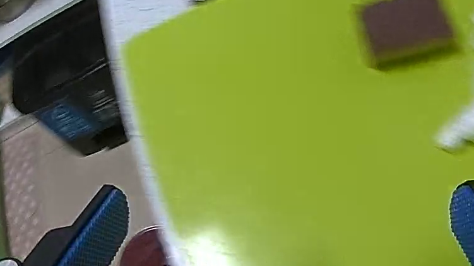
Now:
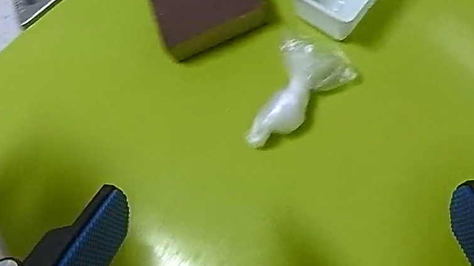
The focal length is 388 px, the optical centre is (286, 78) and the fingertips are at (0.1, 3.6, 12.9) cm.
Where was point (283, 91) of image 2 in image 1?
[471, 107]
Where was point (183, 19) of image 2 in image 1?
[388, 30]
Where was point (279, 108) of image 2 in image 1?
out of view
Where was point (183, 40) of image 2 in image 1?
[387, 49]
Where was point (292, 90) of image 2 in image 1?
out of view
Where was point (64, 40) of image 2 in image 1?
[248, 25]
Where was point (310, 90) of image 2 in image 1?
out of view
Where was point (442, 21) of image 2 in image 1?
out of view
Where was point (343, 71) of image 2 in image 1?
out of view
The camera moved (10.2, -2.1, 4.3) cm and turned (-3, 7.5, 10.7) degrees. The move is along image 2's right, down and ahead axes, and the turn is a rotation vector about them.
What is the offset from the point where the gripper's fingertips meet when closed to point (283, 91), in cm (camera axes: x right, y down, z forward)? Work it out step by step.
Same point in image 1: (471, 107)
Lens distortion: too large to triangulate
Estimated depth ≈ 22.7 cm
Right of the camera = (x − centre x) × depth ÷ focal length = (283 − 286) × 22.7 ÷ 388 = -0.2 cm
Down from the camera = (y − centre y) × depth ÷ focal length = (91 − 78) × 22.7 ÷ 388 = 0.8 cm
Offset = (right, down, depth) − fingertips = (-0.2, 0.8, 22.7) − (0.1, 3.6, 12.9) = (-0.3, -2.8, 9.8) cm
Would closing now pinch that exact spot? no
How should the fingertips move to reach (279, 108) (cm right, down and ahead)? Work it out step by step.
Same point in image 1: out of view, so can't triangulate
Estimated depth ≈ 21.9 cm
Right of the camera = (x − centre x) × depth ÷ focal length = (279 − 286) × 21.9 ÷ 388 = -0.4 cm
Down from the camera = (y − centre y) × depth ÷ focal length = (108 − 78) × 21.9 ÷ 388 = 1.7 cm
Offset = (right, down, depth) − fingertips = (-0.4, 1.7, 21.9) − (0.1, 3.6, 12.9) = (-0.5, -1.9, 9.0) cm
Would closing now pinch that exact spot? no
